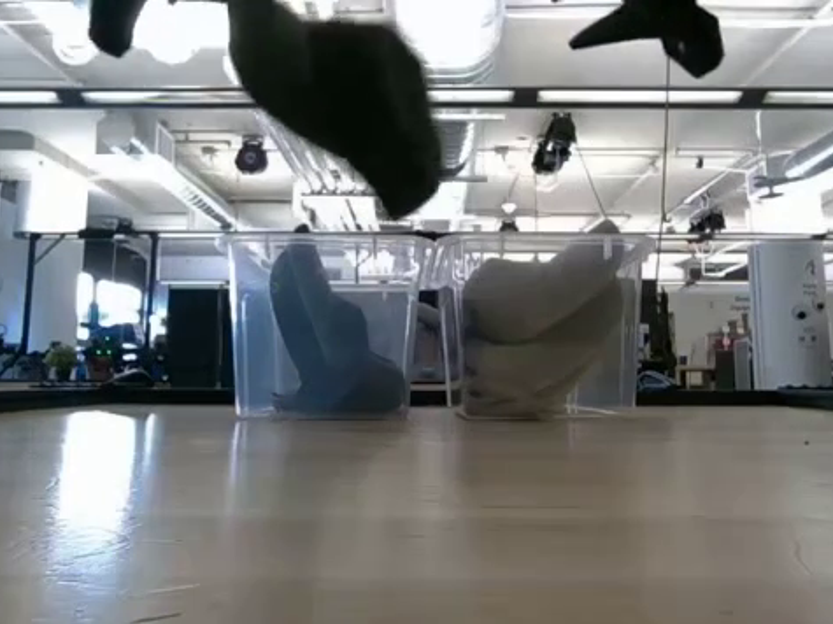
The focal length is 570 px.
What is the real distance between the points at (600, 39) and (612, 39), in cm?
0.9
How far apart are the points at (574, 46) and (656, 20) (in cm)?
5.9
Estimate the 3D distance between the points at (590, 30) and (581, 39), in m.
0.01
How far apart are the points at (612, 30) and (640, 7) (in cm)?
2.8
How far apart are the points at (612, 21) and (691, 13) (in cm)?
6.4
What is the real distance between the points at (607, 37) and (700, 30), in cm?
6.7
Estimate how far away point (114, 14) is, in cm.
41.9
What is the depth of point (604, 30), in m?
0.43
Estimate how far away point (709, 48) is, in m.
0.43
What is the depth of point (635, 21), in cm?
41.8
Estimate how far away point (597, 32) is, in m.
0.43
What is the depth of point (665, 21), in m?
0.41
